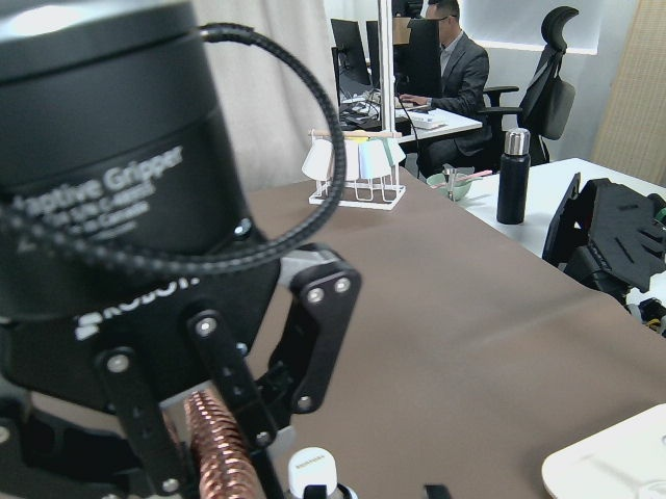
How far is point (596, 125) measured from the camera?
2.995 metres

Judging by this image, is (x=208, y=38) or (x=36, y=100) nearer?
(x=36, y=100)

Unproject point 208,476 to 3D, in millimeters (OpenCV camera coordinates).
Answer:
(-45, 83, 174)

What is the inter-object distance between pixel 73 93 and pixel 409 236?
0.973m

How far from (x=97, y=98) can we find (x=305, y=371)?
11.2 centimetres

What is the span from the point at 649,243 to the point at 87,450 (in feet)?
3.277

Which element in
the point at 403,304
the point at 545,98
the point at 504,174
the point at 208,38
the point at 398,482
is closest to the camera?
the point at 208,38

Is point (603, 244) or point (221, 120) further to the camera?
point (603, 244)

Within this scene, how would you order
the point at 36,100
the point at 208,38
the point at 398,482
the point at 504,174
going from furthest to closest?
1. the point at 504,174
2. the point at 398,482
3. the point at 208,38
4. the point at 36,100

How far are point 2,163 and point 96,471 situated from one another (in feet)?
0.354

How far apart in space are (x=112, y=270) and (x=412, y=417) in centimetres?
54.9

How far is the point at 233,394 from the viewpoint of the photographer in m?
0.158

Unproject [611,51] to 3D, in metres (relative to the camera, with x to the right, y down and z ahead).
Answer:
(1.615, -1.147, 2.795)

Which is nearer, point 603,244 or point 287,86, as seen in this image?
point 603,244

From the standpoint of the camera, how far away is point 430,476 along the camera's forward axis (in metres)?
0.529

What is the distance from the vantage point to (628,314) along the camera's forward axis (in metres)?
0.737

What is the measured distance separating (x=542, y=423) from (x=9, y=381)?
0.585 metres

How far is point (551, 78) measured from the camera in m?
2.540

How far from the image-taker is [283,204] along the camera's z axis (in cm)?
128.1

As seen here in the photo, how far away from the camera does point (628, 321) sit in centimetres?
72.4

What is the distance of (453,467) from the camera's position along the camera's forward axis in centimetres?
53.6

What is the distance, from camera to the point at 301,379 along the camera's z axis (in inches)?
6.81

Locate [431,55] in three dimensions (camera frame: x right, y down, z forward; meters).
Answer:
(0.407, -0.809, 2.021)
